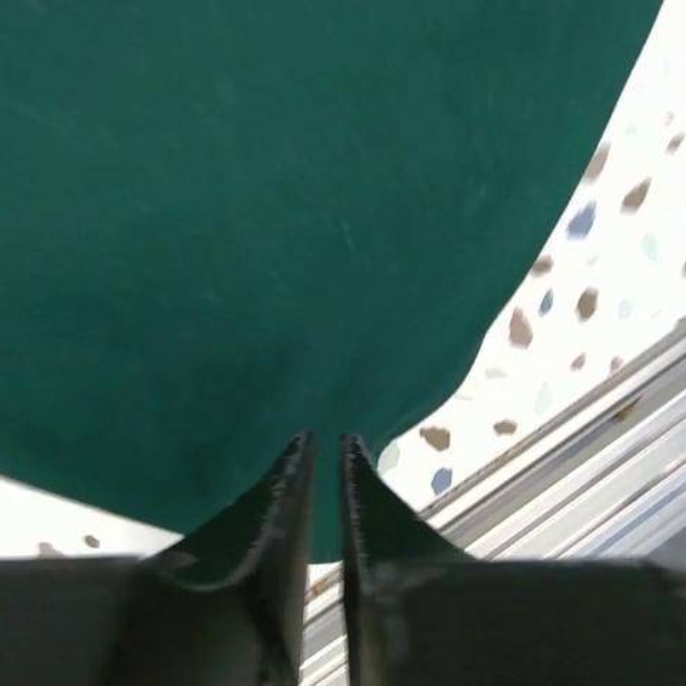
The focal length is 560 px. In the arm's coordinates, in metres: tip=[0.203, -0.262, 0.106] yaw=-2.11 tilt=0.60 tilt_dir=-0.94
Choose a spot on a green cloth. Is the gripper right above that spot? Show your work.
Green cloth: at (202, 229)
Spot straight below the gripper: (277, 338)
Offset right in the picture ≈ -0.029 m
Offset up in the picture ≈ 0.049 m
Picture right, in the arm's axes = (cos(yaw), sin(yaw)) = (cos(-2.11), sin(-2.11)) = (-0.513, -0.858)
Picture up, in the arm's axes = (-sin(yaw), cos(yaw)) = (0.858, -0.513)
Move = offset right * picture right + offset up * picture up = -0.029 * (-0.513, -0.858) + 0.049 * (0.858, -0.513) = (0.057, 0.000) m
Target = tip + move = (0.203, -0.262) + (0.057, 0.000) = (0.260, -0.262) m
Length of the move = sqrt(0.057^2 + 0.000^2) = 0.057 m
Lined up (within 0.02 m)? 0.057 >= 0.02, so no
